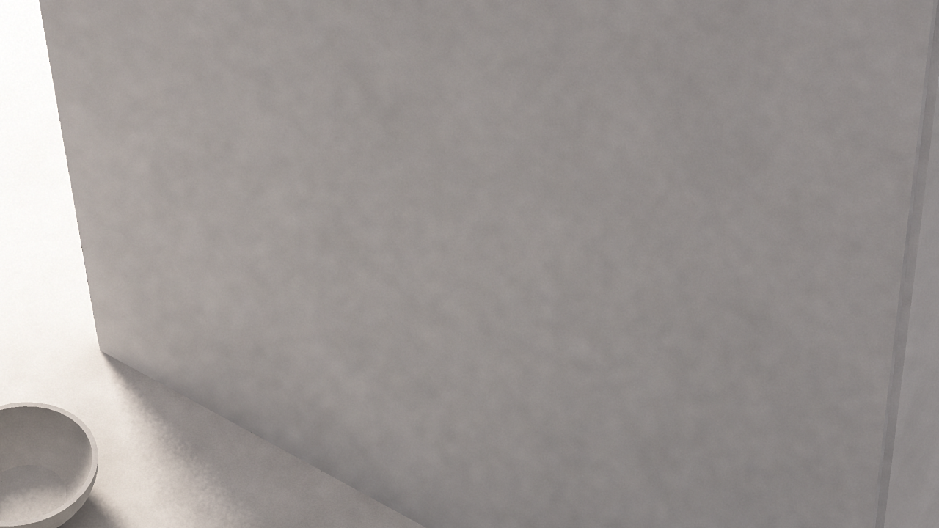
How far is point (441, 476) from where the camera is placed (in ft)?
4.920

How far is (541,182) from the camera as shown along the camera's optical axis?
1.295m

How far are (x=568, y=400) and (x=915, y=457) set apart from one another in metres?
0.175

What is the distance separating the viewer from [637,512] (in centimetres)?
141.2

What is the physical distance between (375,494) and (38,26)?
445 mm

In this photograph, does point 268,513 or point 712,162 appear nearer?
point 712,162

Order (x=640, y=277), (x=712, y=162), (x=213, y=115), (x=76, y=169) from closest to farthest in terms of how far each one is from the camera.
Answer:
(x=712, y=162)
(x=640, y=277)
(x=213, y=115)
(x=76, y=169)

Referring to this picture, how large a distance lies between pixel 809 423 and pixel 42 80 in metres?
0.677

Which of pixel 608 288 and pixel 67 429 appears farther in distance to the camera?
pixel 67 429

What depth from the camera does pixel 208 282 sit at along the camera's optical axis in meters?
1.519

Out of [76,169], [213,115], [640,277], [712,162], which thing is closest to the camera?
[712,162]

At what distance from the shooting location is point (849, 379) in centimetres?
125.1

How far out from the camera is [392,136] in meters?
1.341

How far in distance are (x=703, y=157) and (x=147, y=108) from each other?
1.146 ft

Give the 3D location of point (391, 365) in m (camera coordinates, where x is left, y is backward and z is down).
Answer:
(0.039, -1.463, 0.051)

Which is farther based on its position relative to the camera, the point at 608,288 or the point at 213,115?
the point at 213,115

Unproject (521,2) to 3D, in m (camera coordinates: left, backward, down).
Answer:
(-0.022, -1.227, -0.110)

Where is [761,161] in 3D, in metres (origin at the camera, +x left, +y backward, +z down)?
(-0.120, -1.197, -0.042)

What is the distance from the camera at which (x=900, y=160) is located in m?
1.147

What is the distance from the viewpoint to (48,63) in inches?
70.99

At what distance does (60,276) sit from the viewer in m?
1.676

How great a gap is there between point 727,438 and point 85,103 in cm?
38.3

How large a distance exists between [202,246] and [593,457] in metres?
0.242
